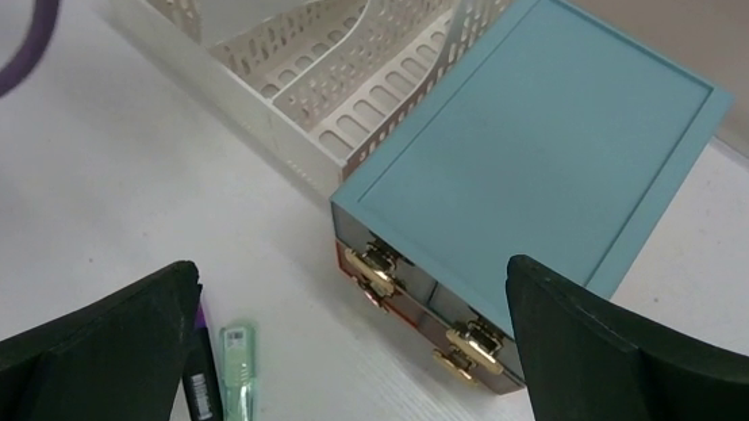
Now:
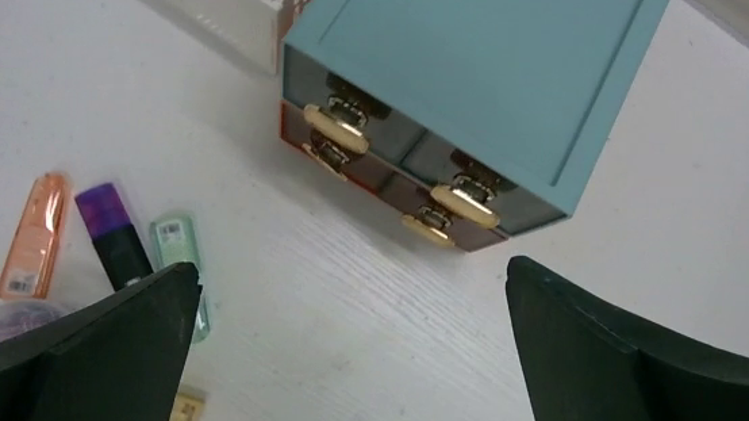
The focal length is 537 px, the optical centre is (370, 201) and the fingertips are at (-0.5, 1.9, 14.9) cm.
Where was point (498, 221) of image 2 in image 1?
[501, 369]
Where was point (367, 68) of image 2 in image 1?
[393, 225]
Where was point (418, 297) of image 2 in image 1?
out of view
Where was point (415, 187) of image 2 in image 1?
[442, 327]
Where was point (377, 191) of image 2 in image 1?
[417, 325]
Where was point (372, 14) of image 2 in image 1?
[405, 181]
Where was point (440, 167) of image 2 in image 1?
[456, 312]
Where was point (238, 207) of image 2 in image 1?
[295, 324]
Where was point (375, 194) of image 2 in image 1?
[415, 327]
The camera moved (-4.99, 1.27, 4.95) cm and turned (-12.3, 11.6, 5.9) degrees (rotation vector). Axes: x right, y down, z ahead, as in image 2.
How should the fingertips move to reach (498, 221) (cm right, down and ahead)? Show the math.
Same point in image 1: (501, 369)
Lens distortion: small
Without the rotation = (501, 369) rotated by (12.3, -11.6, -5.9) degrees = (396, 238)
Shift in x = 396 - 498 = -102 px
Pixels from centre = 396 - 370 = 26 px
Depth = (focal length * move right - pixels from centre * move ahead) / shift = (537 * (-4.99) - 26 * 4.95) / (-102) = (-2679.63 - 128.7) / (-102) = -2808.33 / (-102) = 27.5 cm
Right of the camera = (x - centre x) * depth / focal length = (498 - 370) * 27.5 / 537 = 6.6 cm
Down from the camera = (y - centre y) * depth / focal length = (221 - 201) * 27.5 / 537 = 1.0 cm
From the fingertips = (right, down, depth) - fingertips = (6.6, 1.0, 27.5) - (-0.5, 1.9, 14.9) = (7.1, -0.9, 12.6) cm
Would closing now pinch that exact spot? no
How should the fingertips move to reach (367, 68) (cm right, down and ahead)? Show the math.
Same point in image 1: (393, 225)
Lens distortion: small
Without the rotation = (393, 225) rotated by (12.3, -11.6, -5.9) degrees = (279, 111)
Shift in x = 279 - 367 = -88 px
Pixels from centre = 279 - 370 = -91 px
Depth = (focal length * move right - pixels from centre * move ahead) / shift = (537 * (-4.99) - (-91) * 4.95) / (-88) = (-2679.63 - (-450.45)) / (-88) = -2229.18 / (-88) = 25.3 cm
Right of the camera = (x - centre x) * depth / focal length = (367 - 370) * 25.3 / 537 = -0.1 cm
Down from the camera = (y - centre y) * depth / focal length = (68 - 201) * 25.3 / 537 = -6.3 cm
From the fingertips = (right, down, depth) - fingertips = (-0.1, -6.3, 25.3) - (-0.5, 1.9, 14.9) = (0.4, -8.2, 10.4) cm
Would closing now pinch that exact spot? no
